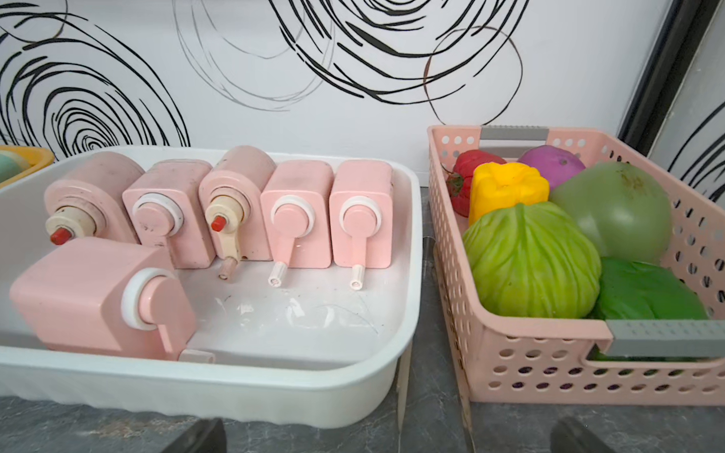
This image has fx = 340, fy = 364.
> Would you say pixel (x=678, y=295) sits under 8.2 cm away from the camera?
No.
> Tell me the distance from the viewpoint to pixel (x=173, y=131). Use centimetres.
Around 52.4 cm.
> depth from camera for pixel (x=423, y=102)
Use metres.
Around 0.452 m.
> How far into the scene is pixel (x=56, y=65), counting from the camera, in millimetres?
Around 502 mm.
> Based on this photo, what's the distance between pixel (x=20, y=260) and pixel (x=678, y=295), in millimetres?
Around 507 mm.
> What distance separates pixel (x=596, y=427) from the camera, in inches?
Around 7.7 in.
